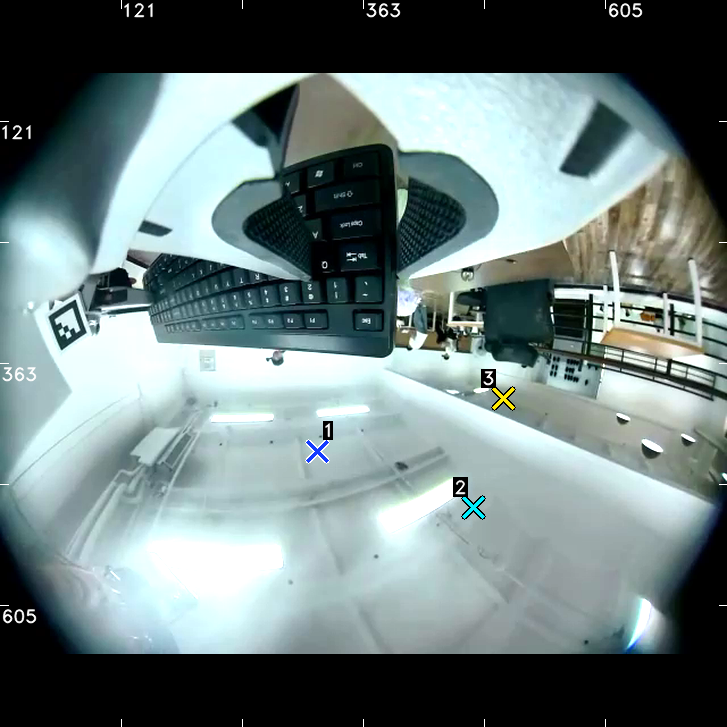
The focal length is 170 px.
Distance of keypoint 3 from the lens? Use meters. 5.58m
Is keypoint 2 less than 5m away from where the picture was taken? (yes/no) yes
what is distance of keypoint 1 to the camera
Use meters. 3.15m
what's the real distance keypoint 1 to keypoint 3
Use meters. 7.02m
